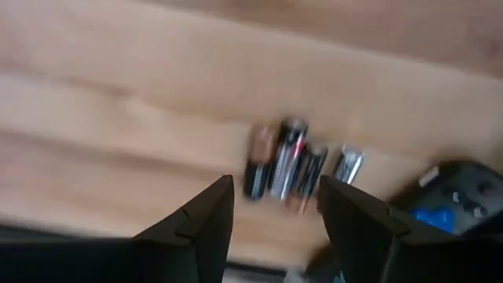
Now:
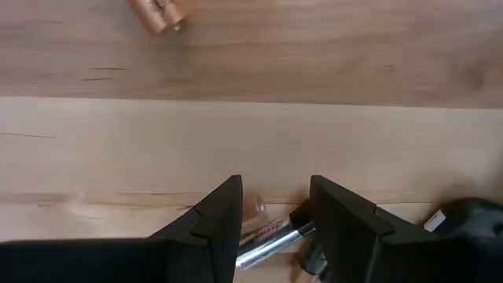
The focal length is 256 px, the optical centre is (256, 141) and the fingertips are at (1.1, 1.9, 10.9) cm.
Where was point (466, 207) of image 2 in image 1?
[459, 168]
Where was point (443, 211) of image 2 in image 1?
[439, 169]
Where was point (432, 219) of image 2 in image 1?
[427, 174]
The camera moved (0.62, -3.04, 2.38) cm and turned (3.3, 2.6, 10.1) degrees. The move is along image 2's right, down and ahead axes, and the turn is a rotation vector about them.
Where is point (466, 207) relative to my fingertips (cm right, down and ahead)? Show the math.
Same point in image 1: (459, 168)
Lens distortion: small
Corrected for the turn = (459, 168) rotated by (-3.3, -2.6, -10.1) degrees = (444, 148)
Shift in y = 148 - 207 = -59 px
Pixels from centre = 148 - 141 = 7 px
Depth = (focal length * move down - pixels from centre * move ahead) / shift = (256 * (-3.04) - 7 * 2.38) / (-59) = (-778.24 - 16.66) / (-59) = -794.9 / (-59) = 13.5 cm
Right of the camera = (x - centre x) * depth / focal length = (466 - 256) * 13.5 / 256 = 11.1 cm
Down from the camera = (y - centre y) * depth / focal length = (207 - 141) * 13.5 / 256 = 3.5 cm
Offset = (right, down, depth) - fingertips = (11.1, 3.5, 13.5) - (1.1, 1.9, 10.9) = (10.0, 1.6, 2.6) cm
Between the fingers? no
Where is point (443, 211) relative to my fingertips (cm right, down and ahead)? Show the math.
Same point in image 1: (439, 169)
Lens distortion: small
Corrected for the turn = (439, 169) rotated by (-3.3, -2.6, -10.1) degrees = (426, 152)
Shift in y = 152 - 211 = -59 px
Pixels from centre = 152 - 141 = 11 px
Depth = (focal length * move down - pixels from centre * move ahead) / shift = (256 * (-3.04) - 11 * 2.38) / (-59) = (-778.24 - 26.18) / (-59) = -804.42 / (-59) = 13.6 cm
Right of the camera ~ 10.1 cm
Down from the camera ~ 3.7 cm
Offset = (right, down, depth) - fingertips = (10.1, 3.7, 13.6) - (1.1, 1.9, 10.9) = (9.0, 1.8, 2.7) cm
Between the fingers? no
